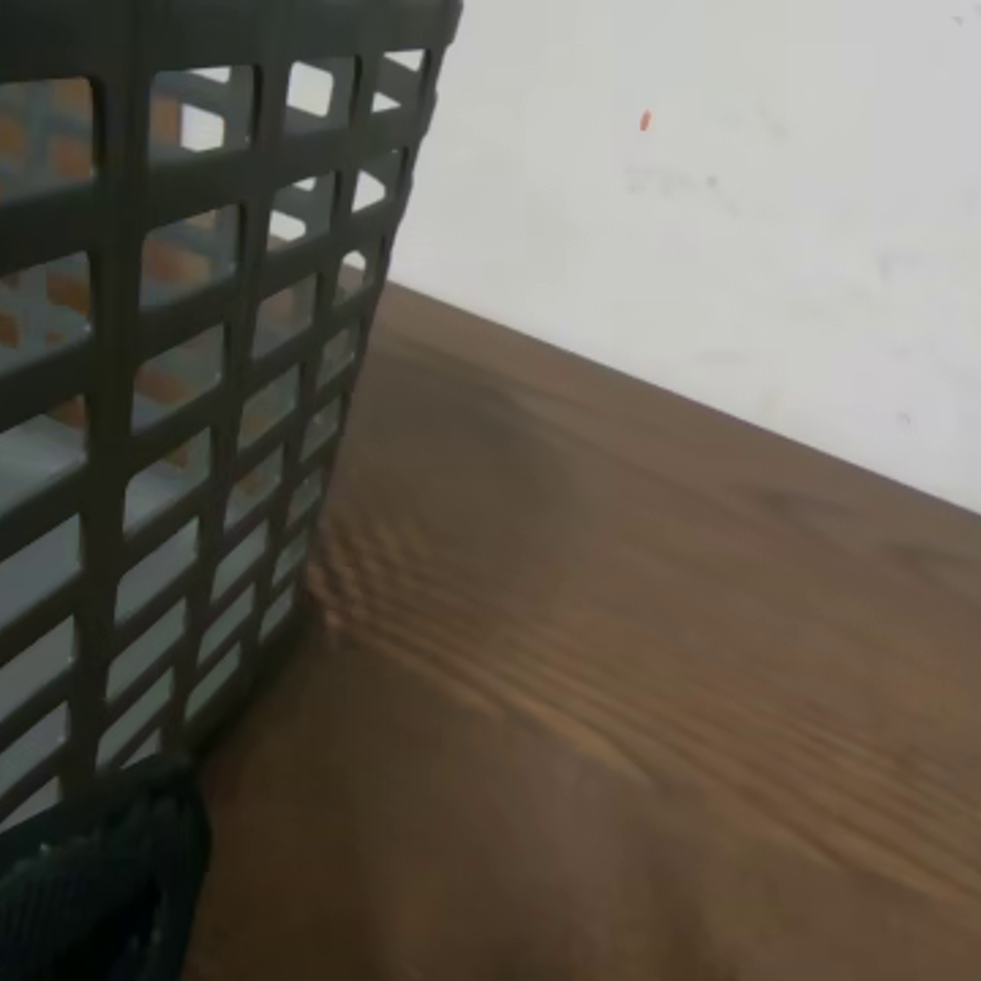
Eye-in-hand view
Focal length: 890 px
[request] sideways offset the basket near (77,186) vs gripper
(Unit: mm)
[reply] Close to 68 millimetres left.
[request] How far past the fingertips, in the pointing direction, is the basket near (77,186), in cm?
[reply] 4.7 centimetres along the approach axis.
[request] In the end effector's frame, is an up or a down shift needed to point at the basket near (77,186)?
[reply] It's up in the gripper's frame.
